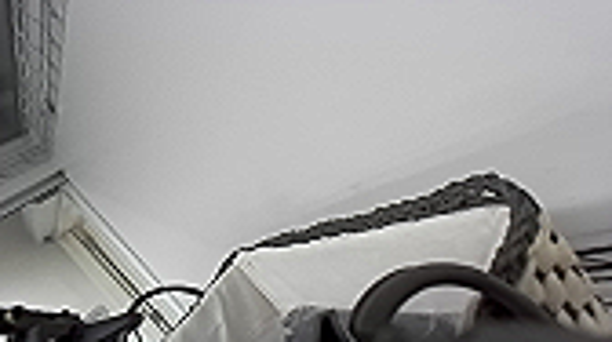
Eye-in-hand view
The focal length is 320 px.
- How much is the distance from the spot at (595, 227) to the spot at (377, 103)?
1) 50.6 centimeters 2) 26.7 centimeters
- 2)
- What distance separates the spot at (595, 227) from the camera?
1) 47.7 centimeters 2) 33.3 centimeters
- 2)
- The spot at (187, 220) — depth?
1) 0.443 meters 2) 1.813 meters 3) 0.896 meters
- 3)
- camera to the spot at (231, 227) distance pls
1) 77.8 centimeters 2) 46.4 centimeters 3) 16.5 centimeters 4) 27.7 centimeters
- 1)
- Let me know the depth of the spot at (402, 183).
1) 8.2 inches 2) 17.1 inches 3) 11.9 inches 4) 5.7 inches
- 2)
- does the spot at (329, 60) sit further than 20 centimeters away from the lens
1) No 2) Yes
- 2)
